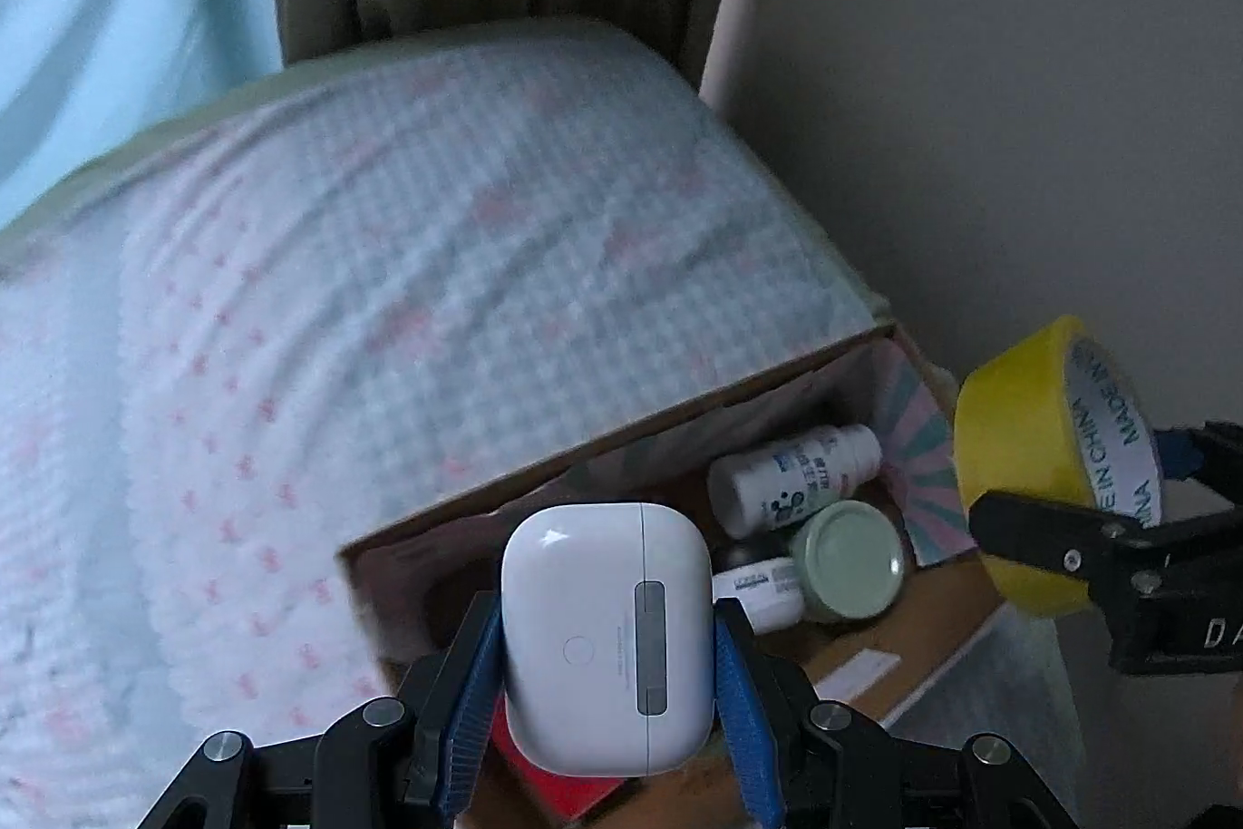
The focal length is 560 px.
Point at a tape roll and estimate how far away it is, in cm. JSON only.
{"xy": [1050, 419], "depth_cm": 11.1}
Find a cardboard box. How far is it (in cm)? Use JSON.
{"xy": [415, 574], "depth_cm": 25.4}
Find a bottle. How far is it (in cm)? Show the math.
Location: (762, 489)
Edges: (784, 440), (808, 515)
Apparent span = √((808 − 784)² + (515 − 440)²) = 79 px
Real span ≈ 4.4 cm
Distance = focal length × real span / apparent span = 560 × 4.4 / 79 = 31.2 cm
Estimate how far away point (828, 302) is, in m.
0.395
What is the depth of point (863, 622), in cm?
30.5
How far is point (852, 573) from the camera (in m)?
0.288
